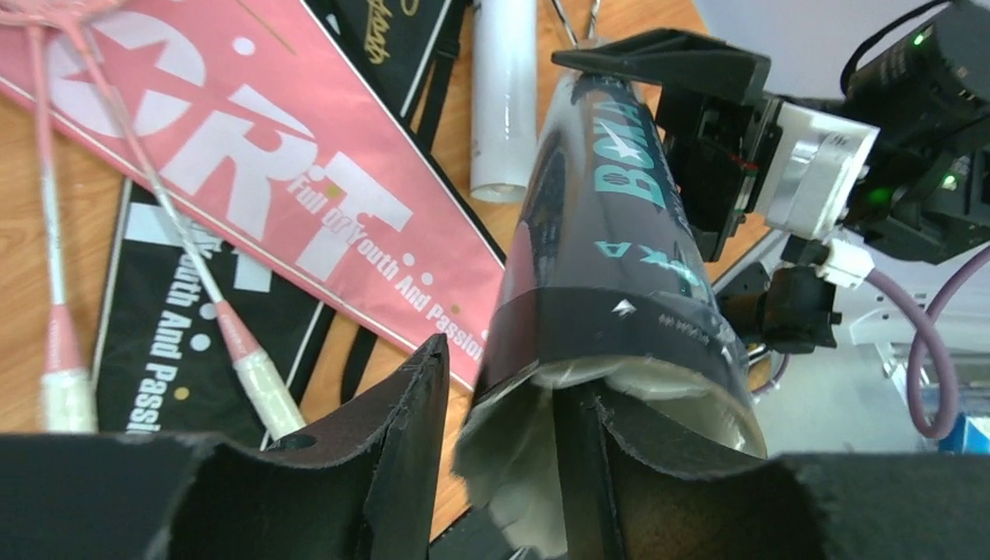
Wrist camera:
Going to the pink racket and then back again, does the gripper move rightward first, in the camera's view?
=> No
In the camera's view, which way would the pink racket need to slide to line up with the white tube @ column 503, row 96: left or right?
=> Right
